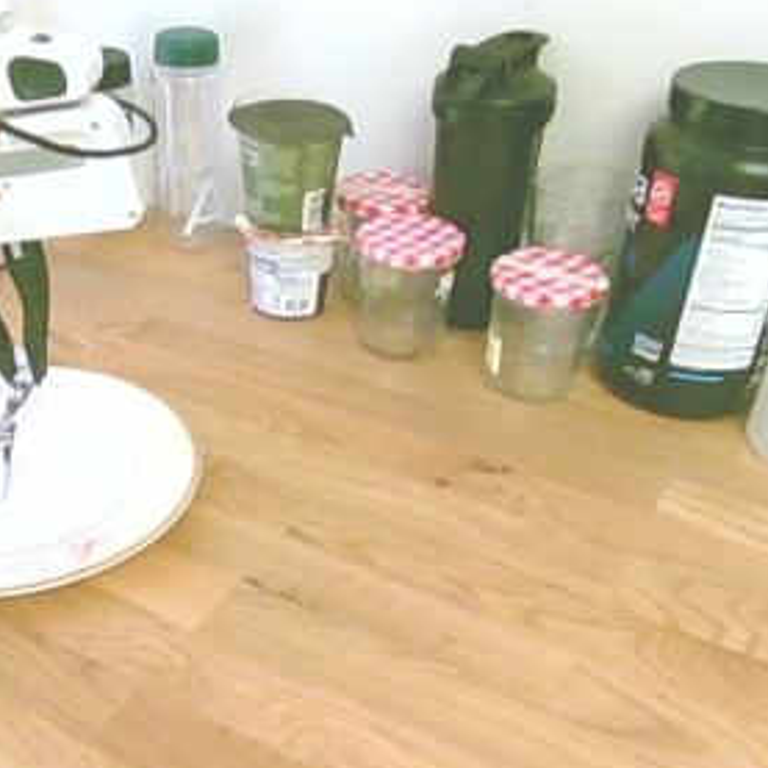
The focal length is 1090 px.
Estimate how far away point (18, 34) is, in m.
0.610
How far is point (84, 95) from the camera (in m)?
0.597
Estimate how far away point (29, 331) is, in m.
0.696
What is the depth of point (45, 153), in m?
0.630
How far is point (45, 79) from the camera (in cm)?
59.1
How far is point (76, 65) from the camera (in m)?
0.589
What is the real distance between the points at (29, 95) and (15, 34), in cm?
4.2
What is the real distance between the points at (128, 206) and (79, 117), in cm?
5.7
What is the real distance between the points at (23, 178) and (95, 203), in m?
0.044
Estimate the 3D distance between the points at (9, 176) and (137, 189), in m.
0.075
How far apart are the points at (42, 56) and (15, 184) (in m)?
0.077
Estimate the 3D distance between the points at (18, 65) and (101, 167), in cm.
7.1
